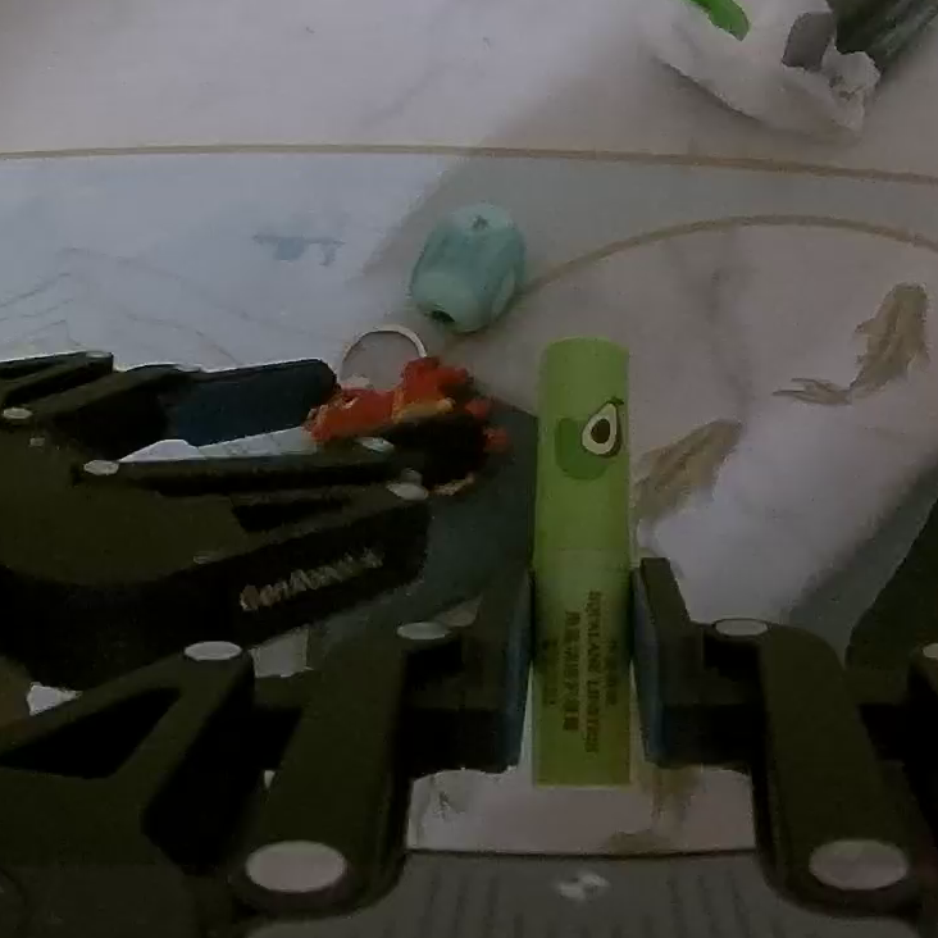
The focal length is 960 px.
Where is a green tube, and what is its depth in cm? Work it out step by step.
Position in the image: (584, 377)
Endpoints: (582, 338), (582, 784)
Span in pixels = 784 − 338 = 446 px
Actual span ≈ 6.1 cm
Distance from the camera = focal length × actual span ÷ span in pixels = 960 × 6.1 ÷ 446 = 13.1 cm
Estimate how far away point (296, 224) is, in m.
0.311
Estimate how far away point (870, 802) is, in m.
0.062
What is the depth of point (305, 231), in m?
0.309
